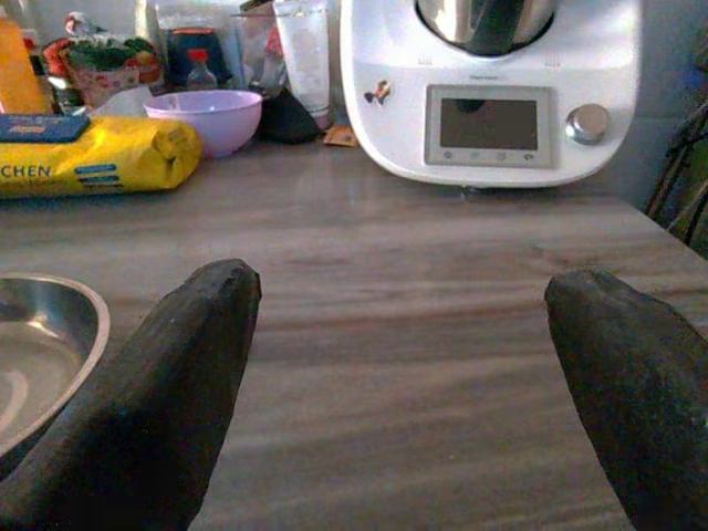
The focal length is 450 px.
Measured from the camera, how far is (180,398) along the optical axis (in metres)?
0.064

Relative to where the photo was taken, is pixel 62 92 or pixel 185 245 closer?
pixel 185 245

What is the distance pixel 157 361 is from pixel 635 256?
35.3 centimetres

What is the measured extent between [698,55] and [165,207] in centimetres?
70.1

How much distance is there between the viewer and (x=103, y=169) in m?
0.373

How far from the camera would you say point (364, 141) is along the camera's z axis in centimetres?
41.6

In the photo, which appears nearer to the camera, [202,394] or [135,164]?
[202,394]

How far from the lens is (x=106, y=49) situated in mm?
519

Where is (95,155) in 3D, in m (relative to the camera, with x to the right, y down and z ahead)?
(-0.217, -0.088, 0.373)

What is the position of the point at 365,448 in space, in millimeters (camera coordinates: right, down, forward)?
(6, 78, 180)

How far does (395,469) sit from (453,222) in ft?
0.779

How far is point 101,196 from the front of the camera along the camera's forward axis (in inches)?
16.47

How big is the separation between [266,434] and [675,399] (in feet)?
0.522

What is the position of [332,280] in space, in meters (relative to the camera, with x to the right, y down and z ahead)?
(-0.013, 0.014, 0.291)

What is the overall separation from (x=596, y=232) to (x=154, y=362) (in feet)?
1.217

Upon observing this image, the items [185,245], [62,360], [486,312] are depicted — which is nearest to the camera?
[62,360]

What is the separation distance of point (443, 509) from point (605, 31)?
0.460 metres

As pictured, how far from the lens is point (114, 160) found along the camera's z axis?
1.224 feet

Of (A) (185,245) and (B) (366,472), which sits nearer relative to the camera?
(B) (366,472)

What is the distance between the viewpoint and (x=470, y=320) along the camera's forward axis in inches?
10.03

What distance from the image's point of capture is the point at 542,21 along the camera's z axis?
0.427 meters

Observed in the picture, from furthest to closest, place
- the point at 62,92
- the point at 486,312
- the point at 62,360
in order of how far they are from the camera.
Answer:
the point at 62,92 > the point at 486,312 > the point at 62,360

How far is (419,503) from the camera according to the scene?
0.526ft
